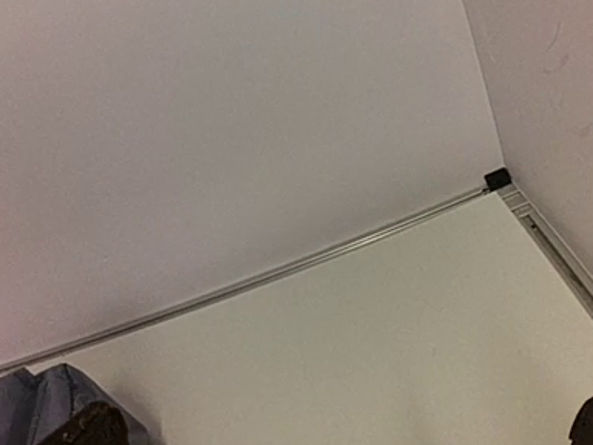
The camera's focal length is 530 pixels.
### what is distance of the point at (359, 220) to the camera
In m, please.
0.670 meters

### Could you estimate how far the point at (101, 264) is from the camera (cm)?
69.3 centimeters

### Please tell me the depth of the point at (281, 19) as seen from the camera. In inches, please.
21.1 inches

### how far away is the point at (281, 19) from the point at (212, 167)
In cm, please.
19.3 centimeters

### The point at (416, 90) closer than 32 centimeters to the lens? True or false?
false

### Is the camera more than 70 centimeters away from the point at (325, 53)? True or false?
false

